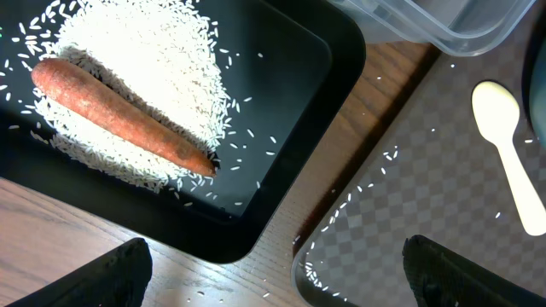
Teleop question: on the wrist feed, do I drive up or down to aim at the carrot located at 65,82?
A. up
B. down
A.
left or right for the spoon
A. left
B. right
B.
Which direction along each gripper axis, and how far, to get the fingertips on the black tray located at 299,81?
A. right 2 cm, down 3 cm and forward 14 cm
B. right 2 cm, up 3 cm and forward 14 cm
B.
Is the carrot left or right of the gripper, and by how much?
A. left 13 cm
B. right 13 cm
A.
